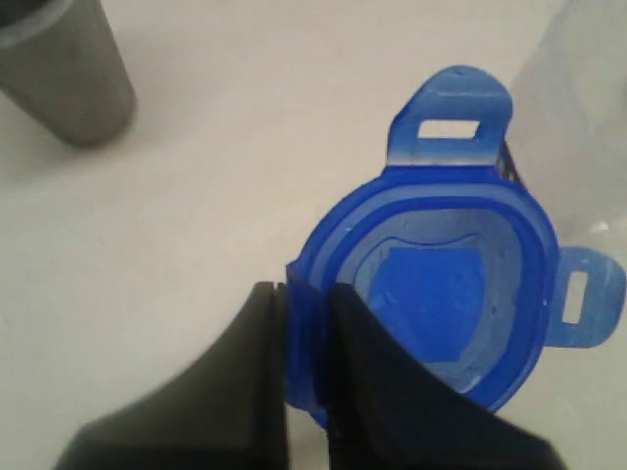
> For this image, is the spot at pixel (527, 74) less than 20 centimetres away from the camera?
Options: Yes | No
No
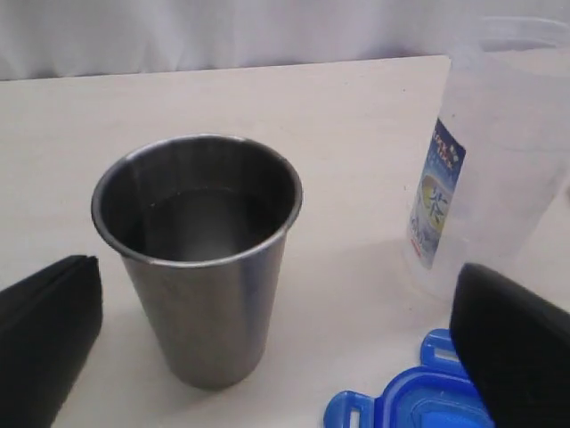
> For this image, is the spot at pixel (338, 402) less than 20 centimetres away from the camera?
Options: No | Yes
No
